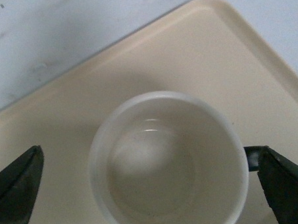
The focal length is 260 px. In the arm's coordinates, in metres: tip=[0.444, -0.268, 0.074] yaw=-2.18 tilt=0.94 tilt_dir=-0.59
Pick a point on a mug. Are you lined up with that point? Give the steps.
Mug: pixel (168, 168)
Where the gripper would land if it went straight down: (132, 182)
Offset right in the image ~ 0.033 m
Offset up in the image ~ 0.012 m
Image right, in the arm's axes = (cos(yaw), sin(yaw)) = (cos(-2.18), sin(-2.18)) = (-0.572, -0.820)
Image up, in the arm's axes = (-sin(yaw), cos(yaw)) = (0.820, -0.572)
Move = offset right * image right + offset up * image up = 0.033 * (-0.572, -0.820) + 0.012 * (0.820, -0.572) = (-0.009, -0.034) m
Target = tip + move = (0.444, -0.268) + (-0.009, -0.034) = (0.435, -0.302) m
Distance to move = sqrt((-0.009)**2 + (-0.034)**2) = 0.035 m
Lined up (within 0.02 m)? 0.035 >= 0.02, so no
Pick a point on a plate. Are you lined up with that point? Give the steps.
Plate: pixel (201, 56)
Where the gripper would land if it went straight down: (132, 182)
Offset right in the image ~ 0.073 m
Offset up in the image ~ 0.126 m
Image right, in the arm's axes = (cos(yaw), sin(yaw)) = (cos(-2.18), sin(-2.18)) = (-0.572, -0.820)
Image up, in the arm's axes = (-sin(yaw), cos(yaw)) = (0.820, -0.572)
Move = offset right * image right + offset up * image up = 0.073 * (-0.572, -0.820) + 0.126 * (0.820, -0.572) = (0.062, -0.132) m
Target = tip + move = (0.444, -0.268) + (0.062, -0.132) = (0.506, -0.400) m
Distance to move = sqrt(0.062**2 + (-0.132)**2) = 0.146 m
Lined up (within 0.02 m)? 0.146 >= 0.02, so no
